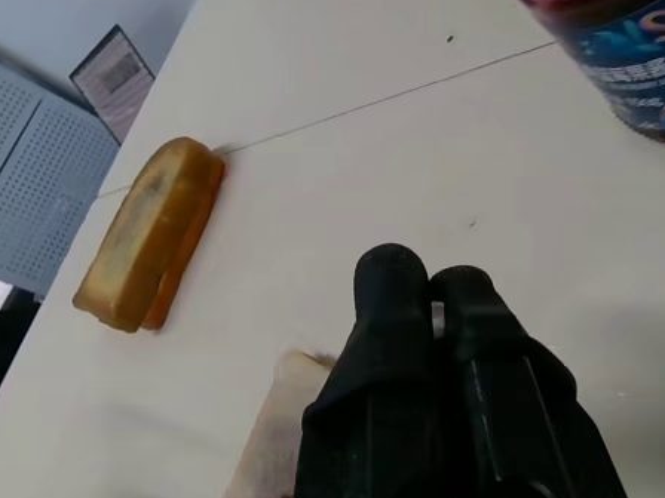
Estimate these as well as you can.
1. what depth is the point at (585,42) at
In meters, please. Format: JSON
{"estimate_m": 0.134}
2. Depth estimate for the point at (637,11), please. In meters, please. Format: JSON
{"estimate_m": 0.118}
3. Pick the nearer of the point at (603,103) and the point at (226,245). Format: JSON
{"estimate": "point at (603,103)"}
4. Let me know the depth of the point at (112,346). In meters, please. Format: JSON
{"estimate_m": 0.445}
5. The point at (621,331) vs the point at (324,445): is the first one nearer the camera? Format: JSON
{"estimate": false}
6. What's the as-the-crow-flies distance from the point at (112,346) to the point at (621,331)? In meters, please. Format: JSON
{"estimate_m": 0.386}
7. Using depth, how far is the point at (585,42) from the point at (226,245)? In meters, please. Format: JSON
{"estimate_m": 0.265}
